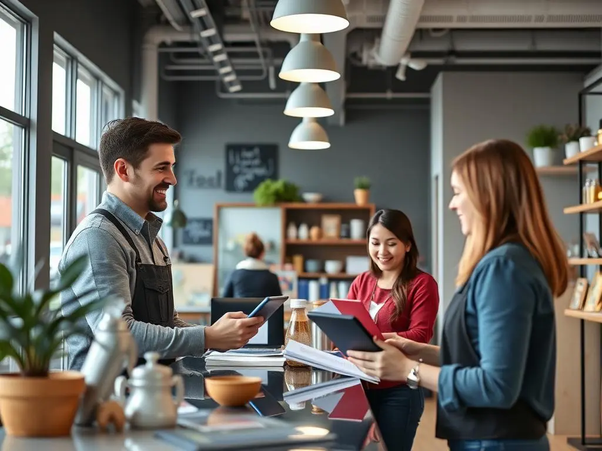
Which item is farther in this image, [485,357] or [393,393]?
[393,393]

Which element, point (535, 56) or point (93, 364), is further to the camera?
point (535, 56)

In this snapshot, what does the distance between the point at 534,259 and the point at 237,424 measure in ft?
2.37

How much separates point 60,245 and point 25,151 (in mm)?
1009

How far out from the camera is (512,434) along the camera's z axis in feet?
5.40

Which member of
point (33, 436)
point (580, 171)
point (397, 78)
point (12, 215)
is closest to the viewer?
point (33, 436)

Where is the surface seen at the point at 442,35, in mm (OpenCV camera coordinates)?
(1379, -1847, 7359)

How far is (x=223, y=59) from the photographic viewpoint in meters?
6.86

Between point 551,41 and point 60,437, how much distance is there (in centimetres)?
687

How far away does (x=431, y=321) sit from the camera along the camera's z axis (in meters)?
2.92

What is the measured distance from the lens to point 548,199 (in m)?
7.39

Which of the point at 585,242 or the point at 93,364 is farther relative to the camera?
the point at 585,242

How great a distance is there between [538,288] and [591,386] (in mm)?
4807

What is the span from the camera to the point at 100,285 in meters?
2.13

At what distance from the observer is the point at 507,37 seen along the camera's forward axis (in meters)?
7.29

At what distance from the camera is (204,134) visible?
30.5ft

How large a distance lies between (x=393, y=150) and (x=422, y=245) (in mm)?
1210

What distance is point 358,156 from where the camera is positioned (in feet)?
30.3

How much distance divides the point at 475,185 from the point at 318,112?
300 centimetres

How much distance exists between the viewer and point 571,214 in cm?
734

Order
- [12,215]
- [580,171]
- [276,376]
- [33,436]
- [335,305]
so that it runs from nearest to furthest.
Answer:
[33,436], [335,305], [276,376], [12,215], [580,171]

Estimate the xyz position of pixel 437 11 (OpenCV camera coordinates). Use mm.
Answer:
(1088, -1705, 6031)

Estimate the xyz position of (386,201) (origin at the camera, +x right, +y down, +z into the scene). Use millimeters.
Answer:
(1035, -288, 9172)
